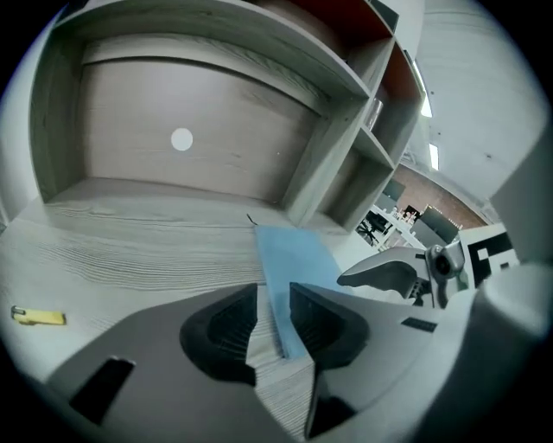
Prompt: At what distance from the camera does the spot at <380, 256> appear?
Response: Roughly 0.133 meters.

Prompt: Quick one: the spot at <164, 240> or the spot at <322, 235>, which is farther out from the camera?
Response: The spot at <322, 235>.

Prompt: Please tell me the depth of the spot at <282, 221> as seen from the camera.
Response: Roughly 0.329 meters.

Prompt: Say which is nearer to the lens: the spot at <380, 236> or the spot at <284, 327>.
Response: The spot at <284, 327>.

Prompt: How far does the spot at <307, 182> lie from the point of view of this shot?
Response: Roughly 0.312 meters.

